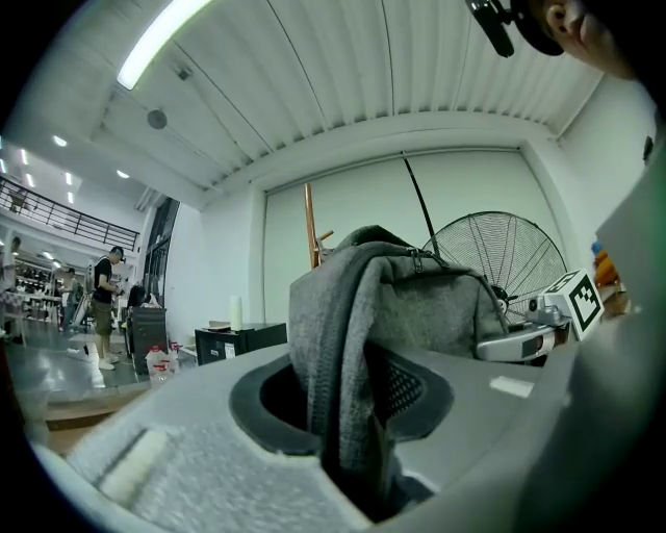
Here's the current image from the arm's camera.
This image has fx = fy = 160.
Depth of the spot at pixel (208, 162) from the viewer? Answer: approx. 1.45m
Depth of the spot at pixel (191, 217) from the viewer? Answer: approx. 2.04m
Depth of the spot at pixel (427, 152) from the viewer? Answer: approx. 1.36m
